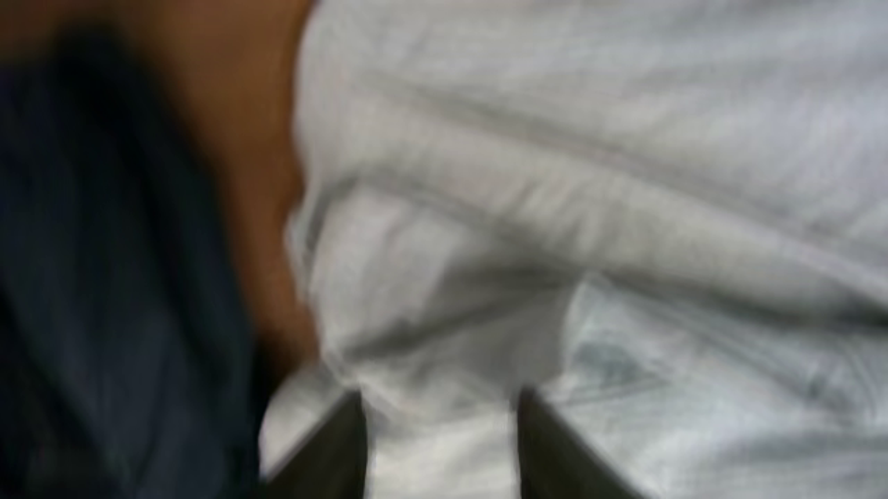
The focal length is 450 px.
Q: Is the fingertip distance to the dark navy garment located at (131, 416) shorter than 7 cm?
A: No.
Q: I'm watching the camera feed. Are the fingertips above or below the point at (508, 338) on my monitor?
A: Below.
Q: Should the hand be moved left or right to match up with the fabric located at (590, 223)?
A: Right.
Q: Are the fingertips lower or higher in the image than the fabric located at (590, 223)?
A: Lower.
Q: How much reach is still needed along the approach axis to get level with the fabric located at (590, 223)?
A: Approximately 9.2 cm.
